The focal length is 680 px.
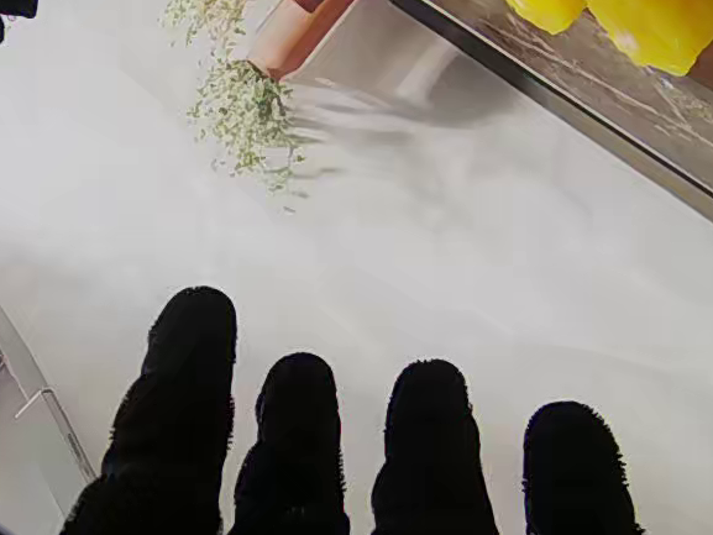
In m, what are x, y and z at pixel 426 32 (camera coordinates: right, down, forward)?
(0.072, -0.250, 0.734)

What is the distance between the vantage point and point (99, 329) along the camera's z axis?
81.4 centimetres

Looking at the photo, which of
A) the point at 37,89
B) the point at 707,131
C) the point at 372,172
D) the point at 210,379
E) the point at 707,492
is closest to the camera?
the point at 210,379

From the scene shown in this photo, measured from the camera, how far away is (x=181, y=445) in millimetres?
107

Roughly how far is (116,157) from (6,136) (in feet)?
0.71

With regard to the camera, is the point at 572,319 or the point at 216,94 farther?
the point at 216,94

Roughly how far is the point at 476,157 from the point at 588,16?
285 millimetres

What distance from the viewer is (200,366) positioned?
0.12m

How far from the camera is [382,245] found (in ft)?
2.36

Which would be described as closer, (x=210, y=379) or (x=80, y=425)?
(x=210, y=379)

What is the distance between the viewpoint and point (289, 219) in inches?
29.76

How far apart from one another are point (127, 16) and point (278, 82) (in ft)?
0.88

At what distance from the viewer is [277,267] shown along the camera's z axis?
751mm

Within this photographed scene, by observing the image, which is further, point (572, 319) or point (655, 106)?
point (572, 319)

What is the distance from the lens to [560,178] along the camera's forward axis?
67.3cm

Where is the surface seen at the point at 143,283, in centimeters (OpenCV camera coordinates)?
(-26.2, 2.0, 80.3)

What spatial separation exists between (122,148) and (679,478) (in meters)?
0.69

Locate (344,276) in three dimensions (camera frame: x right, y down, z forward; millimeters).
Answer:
(-16, 9, 726)

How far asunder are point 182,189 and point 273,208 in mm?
130

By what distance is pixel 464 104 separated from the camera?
0.71 meters

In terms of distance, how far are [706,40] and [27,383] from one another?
2.737 feet

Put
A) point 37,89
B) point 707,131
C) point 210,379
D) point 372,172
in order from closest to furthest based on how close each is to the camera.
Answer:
point 210,379
point 707,131
point 372,172
point 37,89

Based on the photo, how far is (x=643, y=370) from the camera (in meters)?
0.63
